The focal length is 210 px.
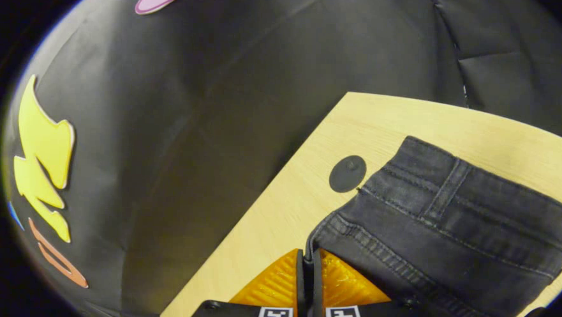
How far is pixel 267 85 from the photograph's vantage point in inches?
12.53

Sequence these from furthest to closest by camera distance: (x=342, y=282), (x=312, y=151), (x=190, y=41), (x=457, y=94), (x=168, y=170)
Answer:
(x=457, y=94), (x=312, y=151), (x=168, y=170), (x=190, y=41), (x=342, y=282)

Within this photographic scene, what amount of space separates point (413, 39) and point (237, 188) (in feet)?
1.705

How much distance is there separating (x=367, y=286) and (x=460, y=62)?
712 mm

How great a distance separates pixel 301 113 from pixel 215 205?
9.80 inches

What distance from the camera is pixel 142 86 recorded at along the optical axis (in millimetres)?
226

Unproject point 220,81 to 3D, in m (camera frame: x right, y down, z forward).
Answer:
(-0.095, -0.132, 0.284)

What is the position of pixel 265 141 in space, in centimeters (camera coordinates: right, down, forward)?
(-2.7, -3.4, 35.8)

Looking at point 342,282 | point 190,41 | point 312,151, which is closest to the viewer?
point 342,282

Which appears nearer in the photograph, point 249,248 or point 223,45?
point 223,45

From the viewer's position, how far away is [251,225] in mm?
358

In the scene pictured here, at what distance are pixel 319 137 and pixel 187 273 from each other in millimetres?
485

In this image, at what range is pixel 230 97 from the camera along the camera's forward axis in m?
0.301

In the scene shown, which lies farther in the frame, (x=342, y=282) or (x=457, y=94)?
(x=457, y=94)

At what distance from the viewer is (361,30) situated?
0.313 meters

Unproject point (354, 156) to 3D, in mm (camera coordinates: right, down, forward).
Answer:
(98, -3, 260)

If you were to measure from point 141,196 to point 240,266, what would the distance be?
214 mm

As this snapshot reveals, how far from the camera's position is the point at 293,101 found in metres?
0.349

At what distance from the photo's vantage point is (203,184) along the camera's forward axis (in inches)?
13.17

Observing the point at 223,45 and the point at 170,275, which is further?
the point at 170,275

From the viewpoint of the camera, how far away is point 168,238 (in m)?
0.338

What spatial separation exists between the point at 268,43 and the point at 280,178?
272 millimetres

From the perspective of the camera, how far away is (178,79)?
0.821 feet
